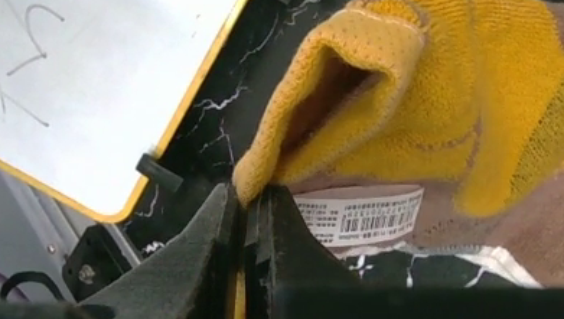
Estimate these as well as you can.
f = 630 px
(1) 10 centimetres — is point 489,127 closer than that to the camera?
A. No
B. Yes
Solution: A
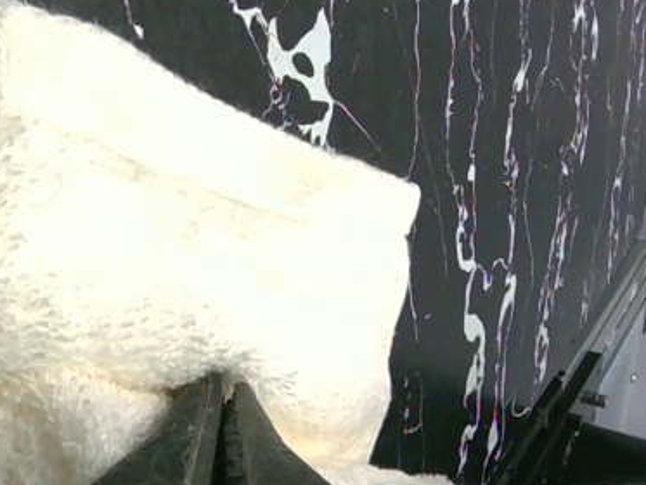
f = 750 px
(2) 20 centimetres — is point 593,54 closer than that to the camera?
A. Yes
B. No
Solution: B
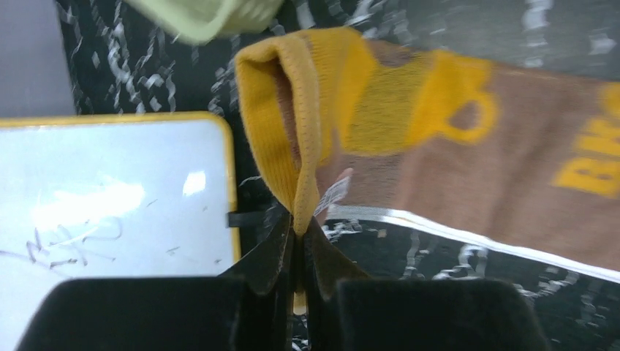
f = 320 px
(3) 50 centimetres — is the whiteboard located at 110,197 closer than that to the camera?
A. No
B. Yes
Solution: B
